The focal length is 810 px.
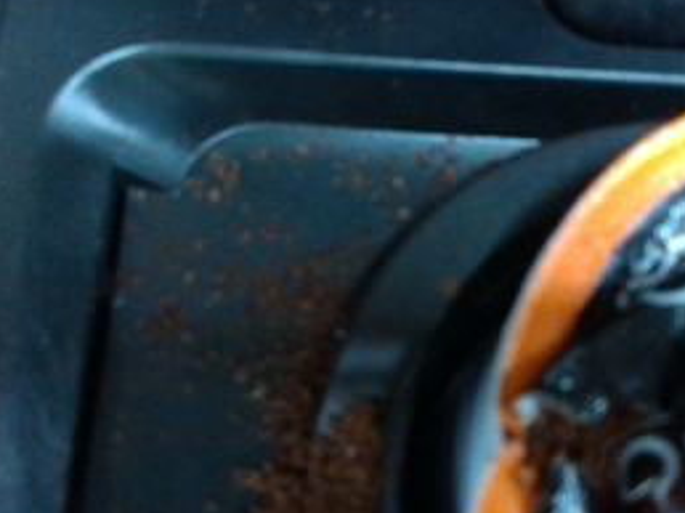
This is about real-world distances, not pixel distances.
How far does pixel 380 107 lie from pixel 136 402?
32mm

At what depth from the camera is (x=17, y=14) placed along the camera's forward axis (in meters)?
0.067

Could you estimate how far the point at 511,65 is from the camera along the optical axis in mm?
68

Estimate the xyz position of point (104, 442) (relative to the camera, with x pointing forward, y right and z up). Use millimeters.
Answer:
(66, -19, -15)

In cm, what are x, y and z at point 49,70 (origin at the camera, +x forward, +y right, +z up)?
(6.6, -2.3, 1.5)

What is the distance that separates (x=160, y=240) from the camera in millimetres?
71

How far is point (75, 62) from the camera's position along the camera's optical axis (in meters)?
0.066

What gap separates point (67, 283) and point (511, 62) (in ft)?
0.132

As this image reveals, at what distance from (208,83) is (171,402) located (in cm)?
2.7

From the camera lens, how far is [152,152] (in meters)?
0.072

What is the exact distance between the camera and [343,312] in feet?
0.228

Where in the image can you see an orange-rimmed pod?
[651, 352]

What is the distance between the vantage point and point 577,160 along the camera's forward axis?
2.64 inches

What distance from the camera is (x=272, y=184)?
7.3 cm
